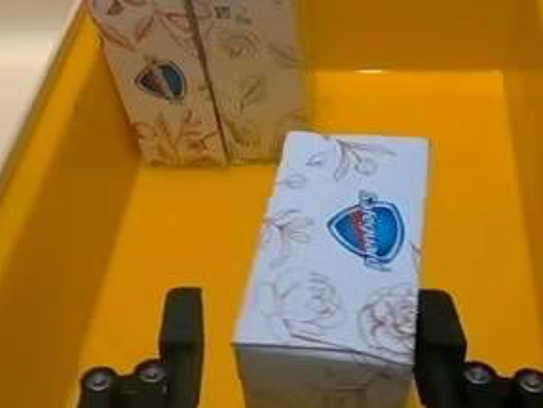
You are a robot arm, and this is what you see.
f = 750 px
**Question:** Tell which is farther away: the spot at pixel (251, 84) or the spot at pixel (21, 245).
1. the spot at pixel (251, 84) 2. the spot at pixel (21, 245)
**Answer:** 1. the spot at pixel (251, 84)

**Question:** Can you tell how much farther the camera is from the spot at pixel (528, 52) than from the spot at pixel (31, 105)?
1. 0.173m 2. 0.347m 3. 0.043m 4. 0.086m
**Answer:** 3. 0.043m

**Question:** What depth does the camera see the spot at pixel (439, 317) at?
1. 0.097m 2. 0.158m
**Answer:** 2. 0.158m

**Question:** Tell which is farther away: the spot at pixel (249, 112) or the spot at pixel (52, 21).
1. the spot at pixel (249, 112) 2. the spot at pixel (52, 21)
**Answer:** 2. the spot at pixel (52, 21)

